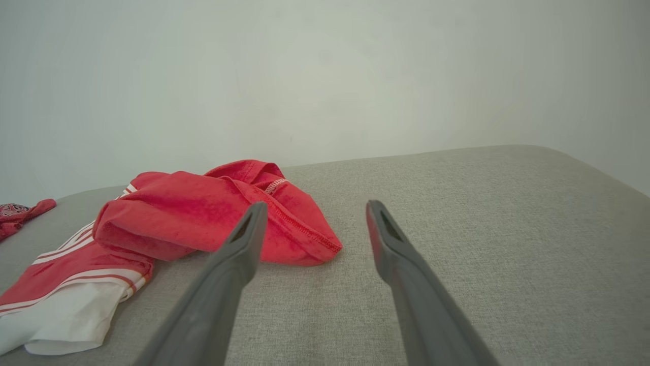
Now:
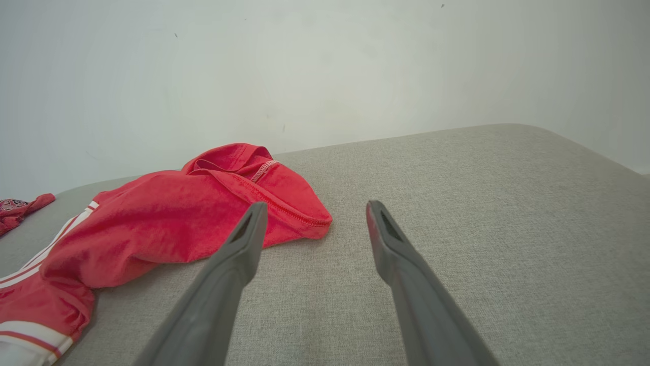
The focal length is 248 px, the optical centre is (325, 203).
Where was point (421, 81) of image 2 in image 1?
[433, 97]
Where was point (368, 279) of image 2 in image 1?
[383, 319]
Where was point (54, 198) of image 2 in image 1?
[55, 204]
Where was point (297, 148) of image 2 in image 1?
[304, 160]
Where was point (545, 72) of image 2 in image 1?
[561, 92]
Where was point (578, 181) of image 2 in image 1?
[603, 214]
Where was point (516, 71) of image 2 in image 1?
[531, 90]
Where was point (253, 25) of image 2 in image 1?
[265, 36]
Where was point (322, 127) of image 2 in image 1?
[330, 141]
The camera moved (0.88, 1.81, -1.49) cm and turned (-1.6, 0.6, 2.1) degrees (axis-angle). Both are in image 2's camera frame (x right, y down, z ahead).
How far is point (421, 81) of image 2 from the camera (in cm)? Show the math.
In image 1: (433, 97)
Lens distortion: small
With the camera's turn undone = (433, 97) rotated by (1.6, -0.6, -2.1) degrees = (427, 85)
Shift in x = 427 − 421 = 6 px, too small to triangulate
Estimated depth ≈ 55.9 cm
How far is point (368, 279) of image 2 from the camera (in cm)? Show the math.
In image 1: (383, 319)
Lens distortion: small
With the camera's turn undone = (383, 319) rotated by (1.6, -0.6, -2.1) degrees = (384, 308)
Shift in y = 308 − 279 = 29 px
Pixels from centre = 308 − 203 = 105 px
Depth = (focal length × move down − pixels from centre × move ahead) ÷ shift = (248 × 1.81 − 105 × (-1.49)) ÷ 29 = (448.88 − (-156.45)) ÷ 29 = 605.33 ÷ 29 = 20.9 cm
